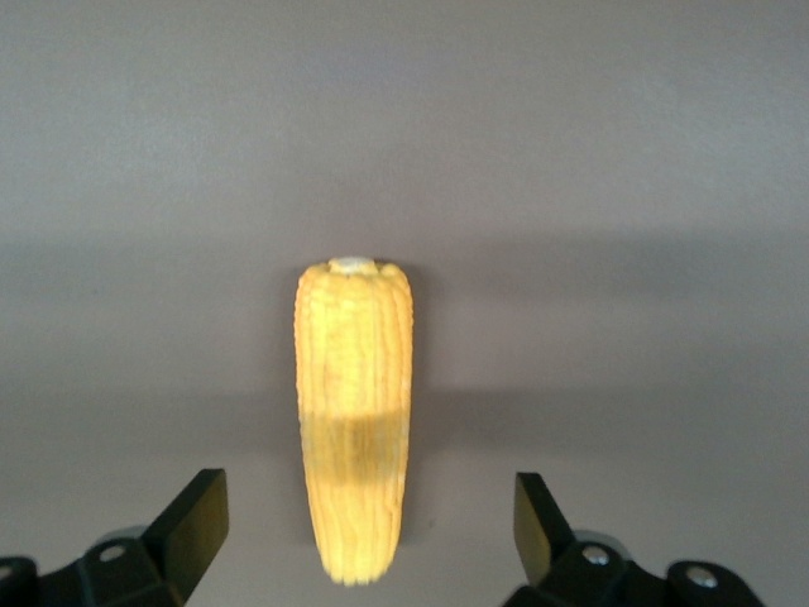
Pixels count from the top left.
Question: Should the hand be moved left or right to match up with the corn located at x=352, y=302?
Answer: left

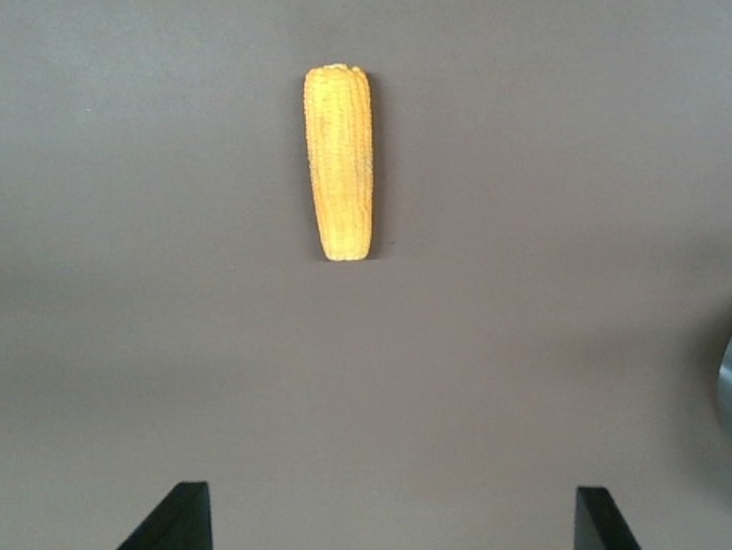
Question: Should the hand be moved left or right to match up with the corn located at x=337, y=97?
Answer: left

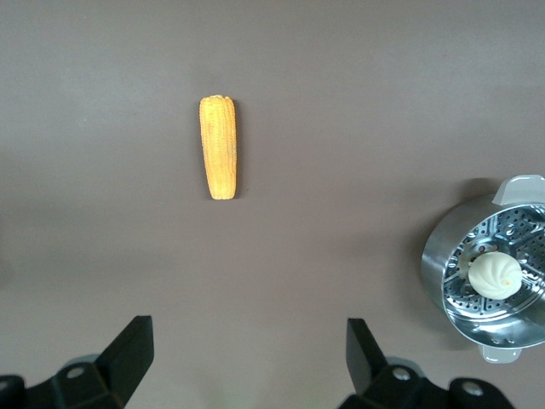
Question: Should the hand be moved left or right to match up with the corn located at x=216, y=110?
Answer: left

